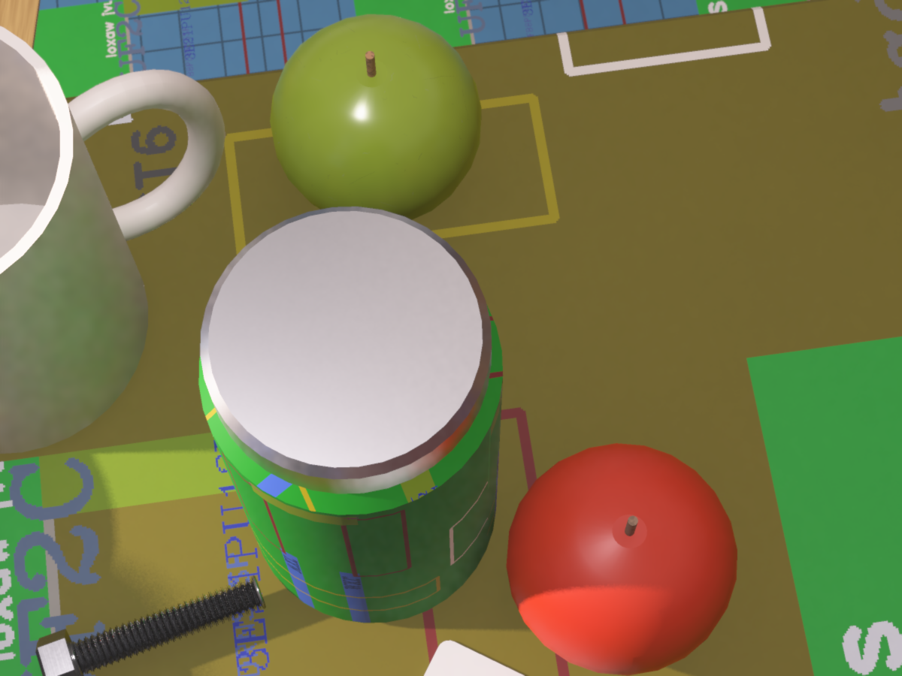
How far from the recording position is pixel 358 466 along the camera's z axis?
39.0cm

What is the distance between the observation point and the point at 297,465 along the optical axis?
15.40 inches

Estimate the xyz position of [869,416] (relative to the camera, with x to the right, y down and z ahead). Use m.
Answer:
(0.120, 0.023, 0.537)

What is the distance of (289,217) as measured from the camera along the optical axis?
56.1cm

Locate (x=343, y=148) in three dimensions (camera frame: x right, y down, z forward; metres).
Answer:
(-0.030, -0.052, 0.514)

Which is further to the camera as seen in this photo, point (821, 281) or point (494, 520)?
point (821, 281)

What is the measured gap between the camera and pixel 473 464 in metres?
0.420

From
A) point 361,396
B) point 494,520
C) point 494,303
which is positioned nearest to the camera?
point 361,396

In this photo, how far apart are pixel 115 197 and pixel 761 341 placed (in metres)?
0.197

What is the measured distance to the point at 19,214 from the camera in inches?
21.89

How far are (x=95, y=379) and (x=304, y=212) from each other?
0.280 ft

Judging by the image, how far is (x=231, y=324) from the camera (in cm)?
40.1

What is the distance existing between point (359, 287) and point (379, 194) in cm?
12.0

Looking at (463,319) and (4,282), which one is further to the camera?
(4,282)

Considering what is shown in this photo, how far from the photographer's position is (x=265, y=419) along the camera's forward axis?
394mm

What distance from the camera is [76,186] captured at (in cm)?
44.9

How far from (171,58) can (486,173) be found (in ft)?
3.447
